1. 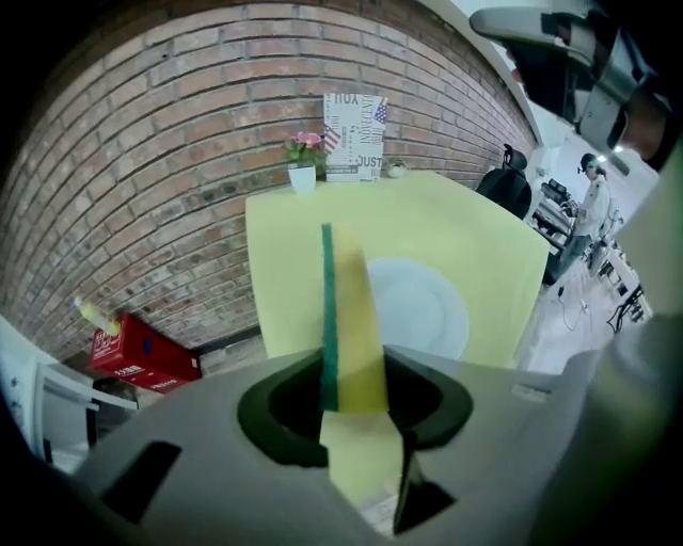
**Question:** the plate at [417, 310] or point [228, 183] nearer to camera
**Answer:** It looks like the plate at [417, 310] is nearer.

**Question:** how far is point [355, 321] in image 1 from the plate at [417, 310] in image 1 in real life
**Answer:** Around 96 millimetres, point to point.

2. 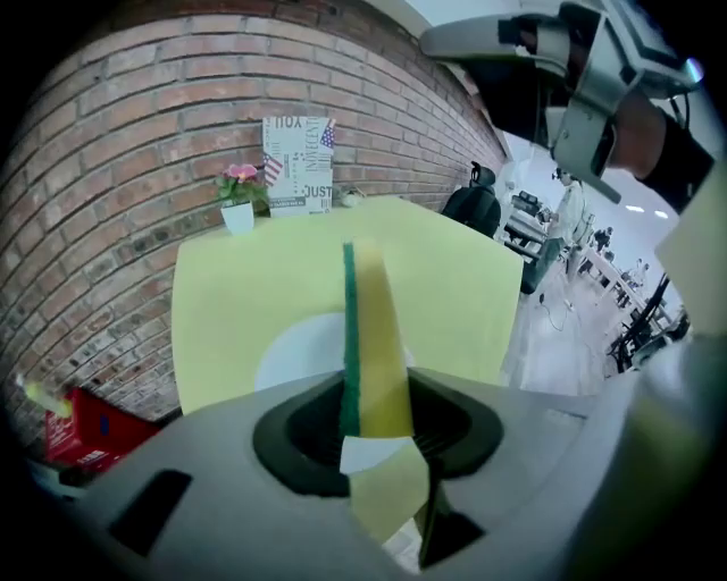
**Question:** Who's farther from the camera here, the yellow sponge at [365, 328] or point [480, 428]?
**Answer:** The yellow sponge at [365, 328] is further away.

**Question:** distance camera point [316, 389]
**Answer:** Depth: 80 millimetres.

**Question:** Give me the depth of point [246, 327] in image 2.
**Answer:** The depth is 173 millimetres.

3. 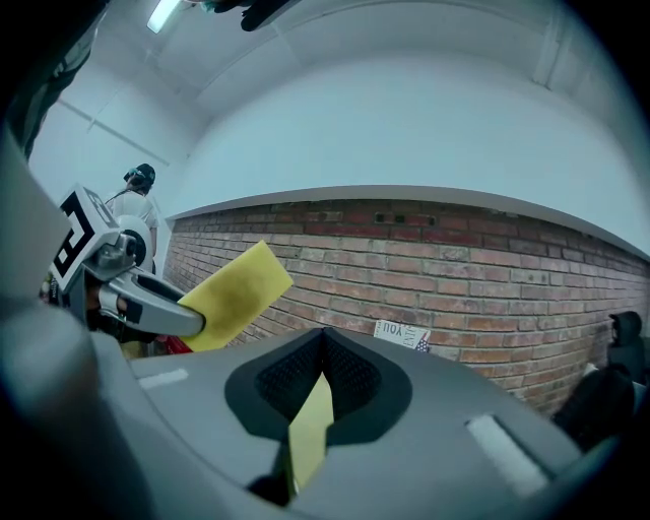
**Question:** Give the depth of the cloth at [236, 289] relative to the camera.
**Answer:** Maybe 154 millimetres.

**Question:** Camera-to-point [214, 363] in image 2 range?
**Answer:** 134 millimetres.

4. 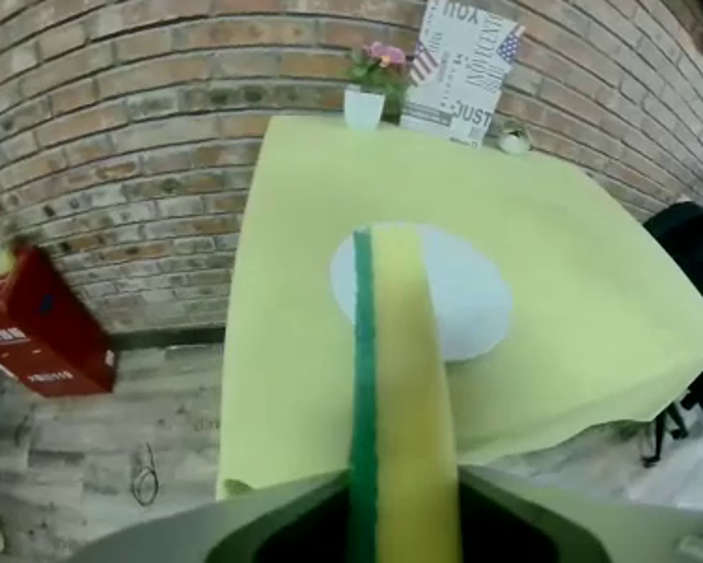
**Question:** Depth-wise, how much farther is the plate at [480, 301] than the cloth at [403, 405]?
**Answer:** Close to 110 millimetres.

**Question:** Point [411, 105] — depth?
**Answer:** Close to 506 millimetres.

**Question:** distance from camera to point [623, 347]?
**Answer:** It's about 203 millimetres away.

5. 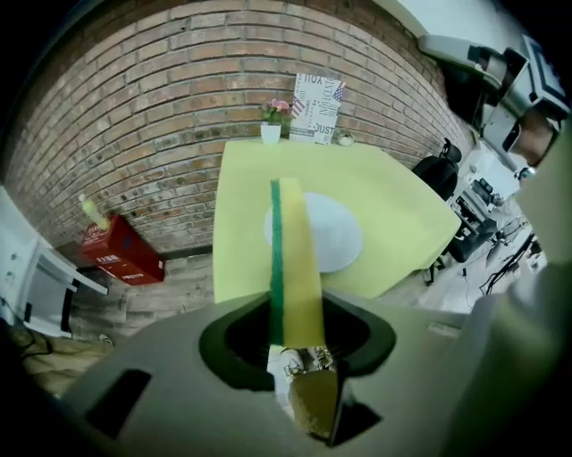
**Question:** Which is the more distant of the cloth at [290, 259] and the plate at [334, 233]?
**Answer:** It would be the plate.

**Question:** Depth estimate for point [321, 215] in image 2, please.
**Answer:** The depth is 435 millimetres.

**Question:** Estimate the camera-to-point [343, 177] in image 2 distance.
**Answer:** I'd estimate 519 millimetres.

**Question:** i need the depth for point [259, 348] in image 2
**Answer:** The camera is 158 millimetres from point [259, 348] in image 2.

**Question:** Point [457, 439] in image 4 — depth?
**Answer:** Roughly 143 millimetres from the viewpoint.

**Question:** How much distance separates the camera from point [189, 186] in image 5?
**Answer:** 521 millimetres from the camera.

